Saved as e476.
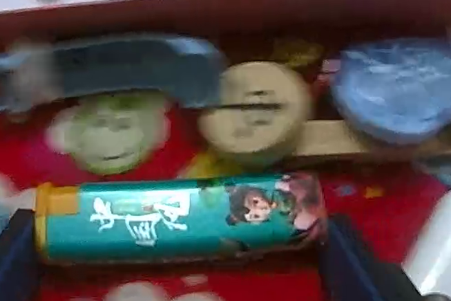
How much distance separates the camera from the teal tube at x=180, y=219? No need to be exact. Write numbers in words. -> Eleven centimetres
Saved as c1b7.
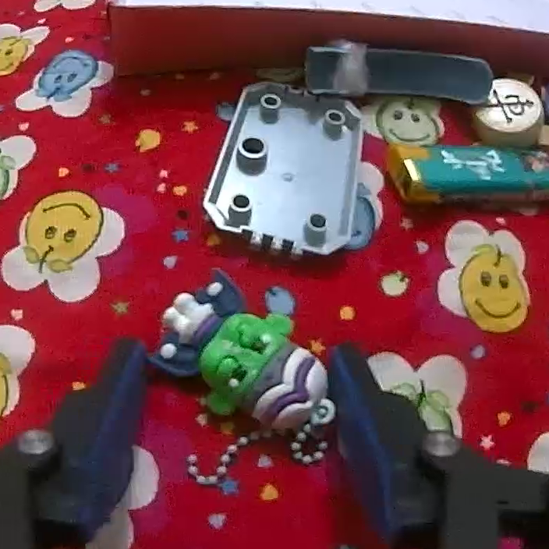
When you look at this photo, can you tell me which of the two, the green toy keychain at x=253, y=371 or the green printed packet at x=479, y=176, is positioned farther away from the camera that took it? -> The green printed packet
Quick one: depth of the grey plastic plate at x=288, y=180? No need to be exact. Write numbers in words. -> Sixteen centimetres
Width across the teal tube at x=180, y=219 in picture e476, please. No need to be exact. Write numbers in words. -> Two centimetres
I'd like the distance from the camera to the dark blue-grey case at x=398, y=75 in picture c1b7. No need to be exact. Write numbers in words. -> Seventeen centimetres
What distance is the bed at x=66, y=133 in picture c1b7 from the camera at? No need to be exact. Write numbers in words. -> Seventeen centimetres
